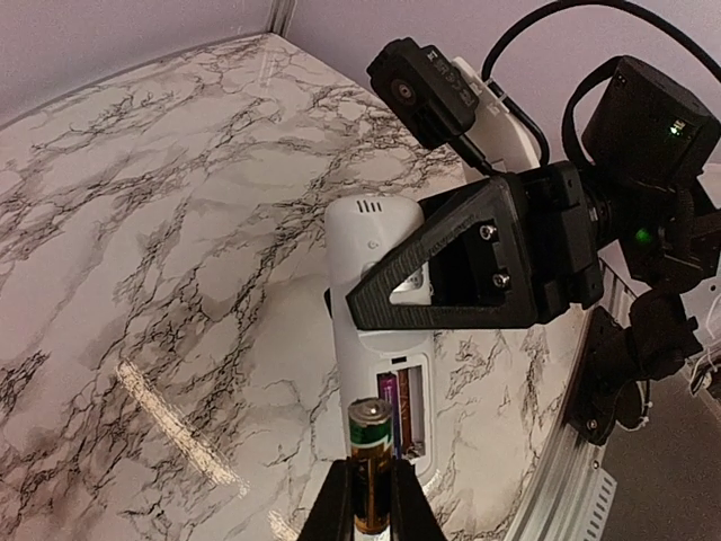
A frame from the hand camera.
* **the spot at pixel 192,214 camera depth (centimeters):** 33.5
* **the spot at pixel 278,141 compared to the spot at pixel 228,520, nearer:** spot at pixel 228,520
* **the spot at pixel 498,178 depth estimate (centimeters):** 14.6
* **the spot at pixel 192,214 to the spot at pixel 304,379 straight line (centimeters):** 18.9
* **lens-to-spot at pixel 628,334 distance (centimeters):** 36.2
* **the spot at pixel 304,379 camera depth (centimeters):** 29.2
* **the spot at pixel 601,20 camera range (centimeters):** 35.3
